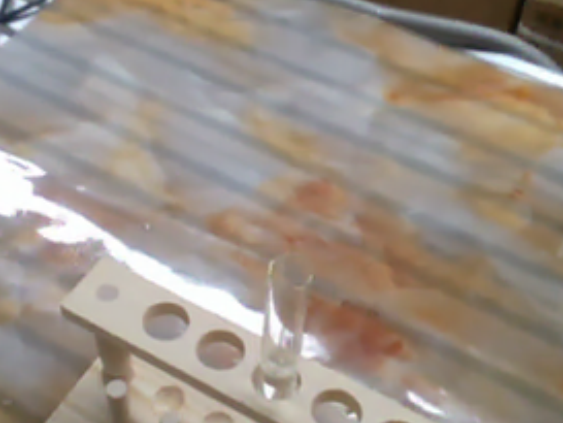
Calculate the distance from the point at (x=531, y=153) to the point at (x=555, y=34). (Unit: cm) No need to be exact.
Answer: 117 cm
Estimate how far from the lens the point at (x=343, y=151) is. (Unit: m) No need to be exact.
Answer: 0.61 m
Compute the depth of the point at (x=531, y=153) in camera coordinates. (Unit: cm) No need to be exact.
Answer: 62 cm
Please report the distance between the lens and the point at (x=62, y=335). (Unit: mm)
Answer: 505 mm
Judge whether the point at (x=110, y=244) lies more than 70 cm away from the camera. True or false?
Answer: false
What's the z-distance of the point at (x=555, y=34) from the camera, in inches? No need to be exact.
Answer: 67 in
